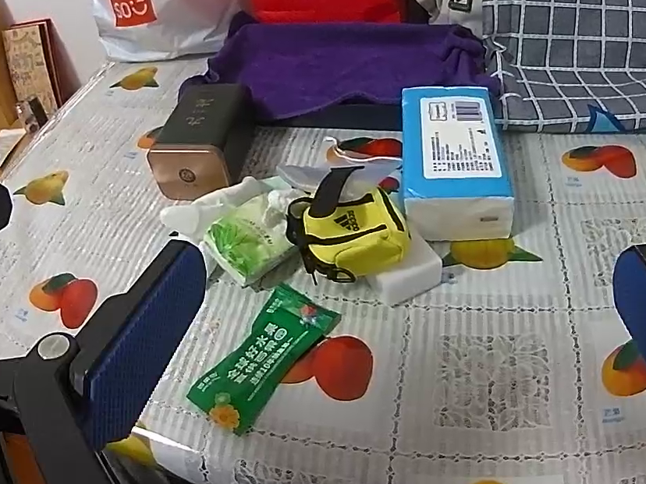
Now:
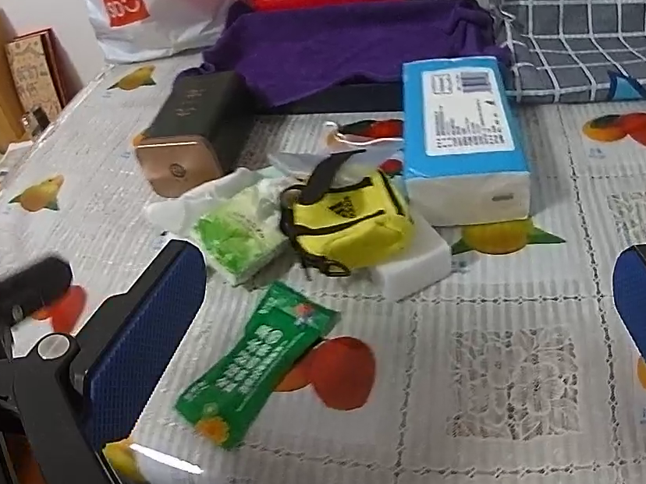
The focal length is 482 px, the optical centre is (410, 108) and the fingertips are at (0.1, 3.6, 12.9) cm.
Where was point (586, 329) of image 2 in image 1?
[557, 337]
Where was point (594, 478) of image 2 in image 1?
[561, 467]
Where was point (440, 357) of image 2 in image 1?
[429, 357]
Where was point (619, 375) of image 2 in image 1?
[585, 378]
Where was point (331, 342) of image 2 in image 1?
[333, 340]
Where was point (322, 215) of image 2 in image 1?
[329, 227]
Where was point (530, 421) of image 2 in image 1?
[508, 414]
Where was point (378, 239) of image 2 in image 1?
[381, 251]
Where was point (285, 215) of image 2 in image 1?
[292, 224]
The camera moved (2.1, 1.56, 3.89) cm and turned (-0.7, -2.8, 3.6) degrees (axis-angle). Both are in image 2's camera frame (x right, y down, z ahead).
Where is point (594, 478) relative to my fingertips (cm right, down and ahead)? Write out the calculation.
Match in image 1: (561, 467)
Lens distortion: too large to triangulate
Depth ≈ 19.1 cm
Right of the camera ≈ 10.1 cm
Down from the camera ≈ 20.3 cm
From the fingertips = (right, down, depth) - fingertips = (10.1, 20.3, 19.1) - (0.1, 3.6, 12.9) = (10.0, 16.7, 6.2) cm
Between the fingers? no
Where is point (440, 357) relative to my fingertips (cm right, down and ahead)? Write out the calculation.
Match in image 1: (429, 357)
Lens distortion: significant, but it mostly cancels in the depth
Without the rotation = (429, 357) rotated by (0.7, 2.8, -3.6) degrees = (468, 348)
Shift in x = 468 - 440 = 28 px
Pixels from centre = 468 - 410 = 58 px
Depth = (focal length · move right - pixels from centre · move ahead) / shift = (482 · 2.1 - 58 · 3.89) / 28 = (1012.2 - 225.62) / 28 = 786.58 / 28 = 28.1 cm
Right of the camera ≈ 1.9 cm
Down from the camera ≈ 16.1 cm
From the fingertips = (right, down, depth) - fingertips = (1.9, 16.1, 28.1) - (0.1, 3.6, 12.9) = (1.8, 12.5, 15.2) cm
Between the fingers? no
